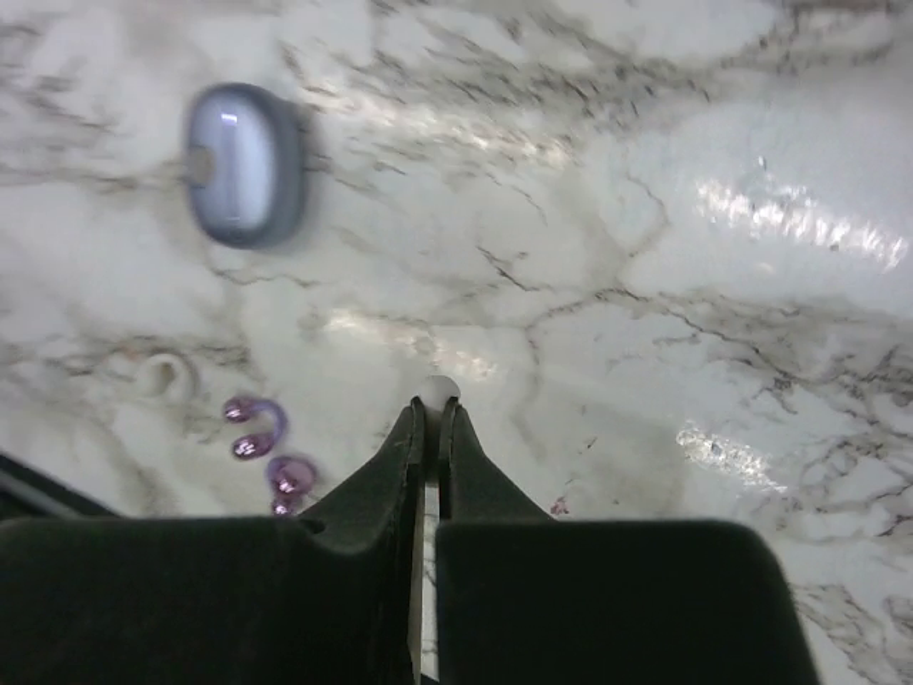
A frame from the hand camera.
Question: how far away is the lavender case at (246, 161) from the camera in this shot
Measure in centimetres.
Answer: Along the camera's viewing axis, the lavender case at (246, 161) is 21.0 centimetres out.

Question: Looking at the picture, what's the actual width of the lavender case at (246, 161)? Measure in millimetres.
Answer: The real width of the lavender case at (246, 161) is roughly 47 millimetres.

